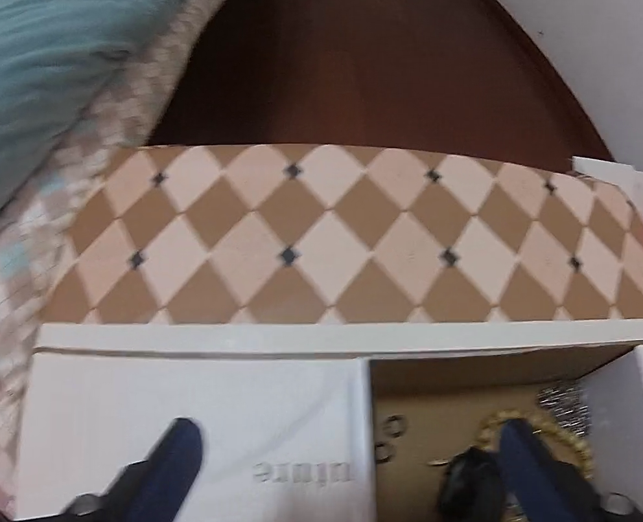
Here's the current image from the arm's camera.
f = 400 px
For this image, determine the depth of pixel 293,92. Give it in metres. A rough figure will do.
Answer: approx. 1.12 metres
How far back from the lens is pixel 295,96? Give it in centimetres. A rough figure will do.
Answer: approx. 111 centimetres
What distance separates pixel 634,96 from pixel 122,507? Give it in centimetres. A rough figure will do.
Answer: approx. 128 centimetres
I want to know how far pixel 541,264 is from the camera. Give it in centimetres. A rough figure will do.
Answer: approx. 29 centimetres
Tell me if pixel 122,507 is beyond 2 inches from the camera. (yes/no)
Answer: yes
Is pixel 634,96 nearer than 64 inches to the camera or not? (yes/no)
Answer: yes
